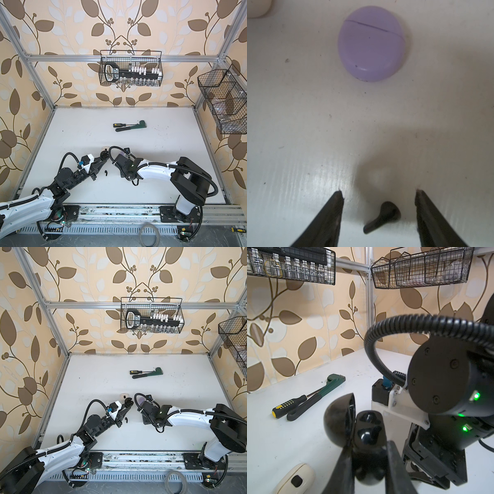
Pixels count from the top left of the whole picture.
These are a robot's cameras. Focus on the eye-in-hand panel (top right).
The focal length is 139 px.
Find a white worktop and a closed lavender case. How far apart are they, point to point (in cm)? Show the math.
White worktop: at (476, 107), depth ≈ 11.1 cm
Closed lavender case: at (370, 42), depth ≈ 9.5 cm
Offset across the image ≈ 9.3 cm
Depth offset = 11.1 - 9.5 = 1.6 cm
Total distance = sqrt(offset across the image^2 + depth offset^2) = sqrt(9.3^2 + 1.6^2) = 9.4 cm
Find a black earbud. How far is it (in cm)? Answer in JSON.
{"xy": [382, 215], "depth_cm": 10.5}
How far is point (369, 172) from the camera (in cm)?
11.4
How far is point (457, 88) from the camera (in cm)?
11.2
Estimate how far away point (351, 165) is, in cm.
11.4
